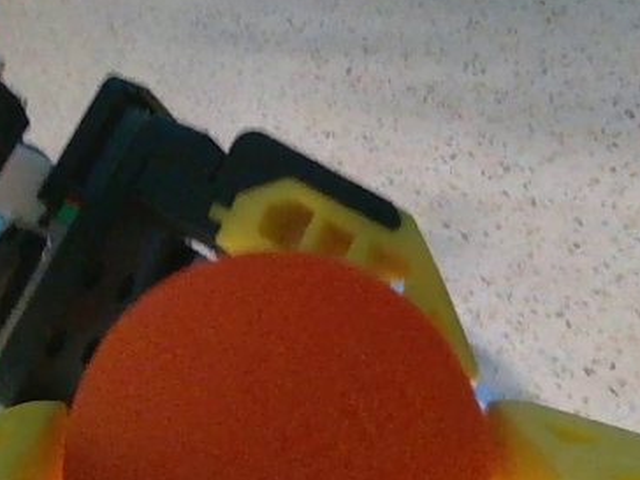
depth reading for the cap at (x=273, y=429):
7.9 centimetres.
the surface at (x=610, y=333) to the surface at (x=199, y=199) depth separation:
16.3 centimetres.
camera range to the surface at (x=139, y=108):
15.5 centimetres.
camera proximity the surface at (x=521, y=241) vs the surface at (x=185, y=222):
The surface at (x=185, y=222).
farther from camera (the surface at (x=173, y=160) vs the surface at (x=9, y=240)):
The surface at (x=173, y=160).
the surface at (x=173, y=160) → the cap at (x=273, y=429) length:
8.1 centimetres.
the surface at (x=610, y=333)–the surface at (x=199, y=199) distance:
22.6 centimetres.
